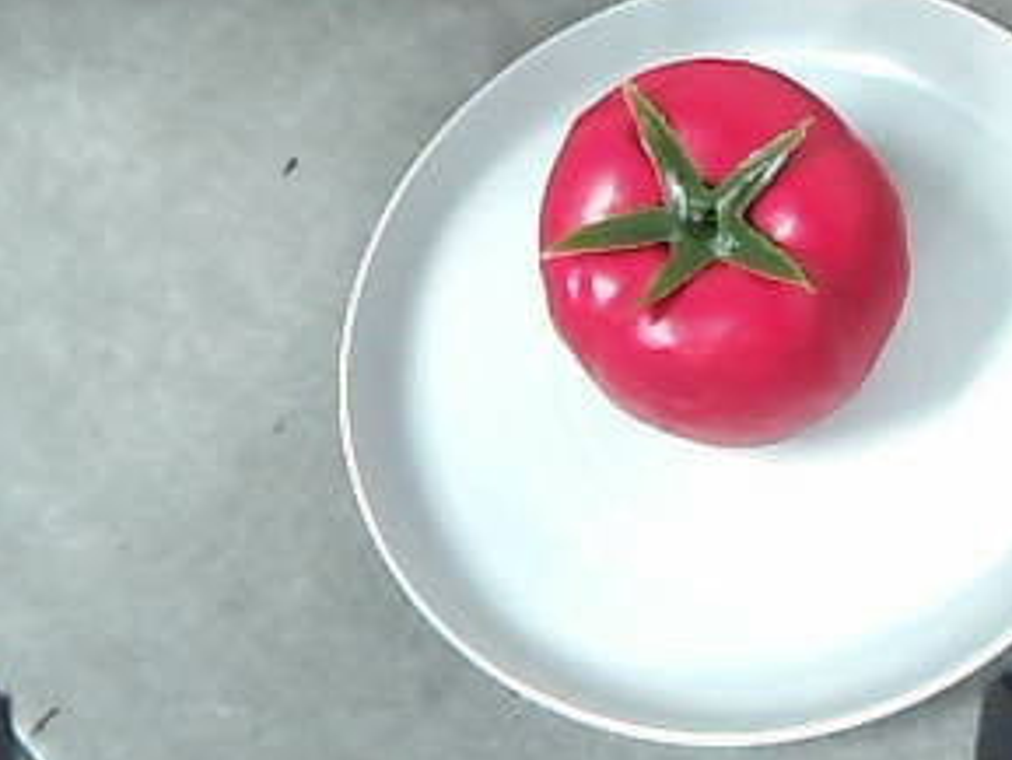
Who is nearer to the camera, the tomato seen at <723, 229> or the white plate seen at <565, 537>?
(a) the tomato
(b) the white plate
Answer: a
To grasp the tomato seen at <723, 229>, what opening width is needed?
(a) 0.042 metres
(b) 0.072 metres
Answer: b
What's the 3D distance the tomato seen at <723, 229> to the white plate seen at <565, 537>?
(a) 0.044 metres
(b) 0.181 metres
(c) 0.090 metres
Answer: c
